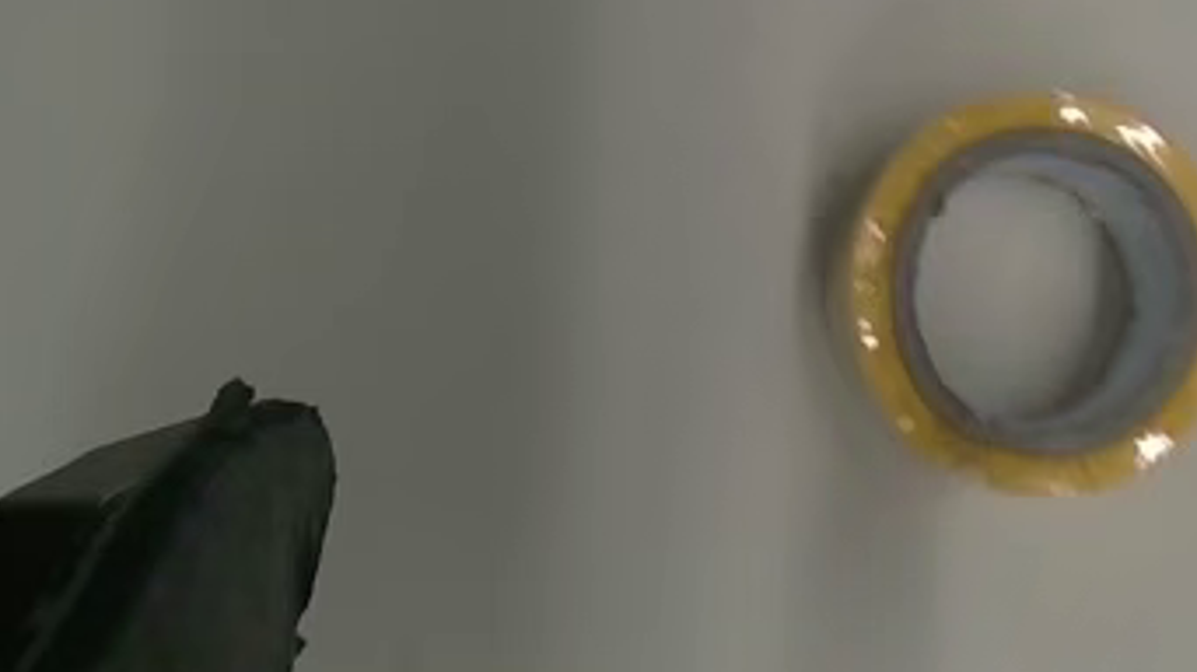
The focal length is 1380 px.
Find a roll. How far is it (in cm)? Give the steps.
Pixel: (1037, 295)
Opposite edges: (954, 467), (1131, 113)
Size in the image = sqrt((1131 - 954)^2 + (467 - 113)^2) = 396 px
Actual size: about 4.4 cm
Depth = focal length * actual size / size in the image = 1380 * 4.4 / 396 = 15.3 cm
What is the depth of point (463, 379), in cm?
15.6
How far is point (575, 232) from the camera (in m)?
0.158
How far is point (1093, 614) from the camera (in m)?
0.155
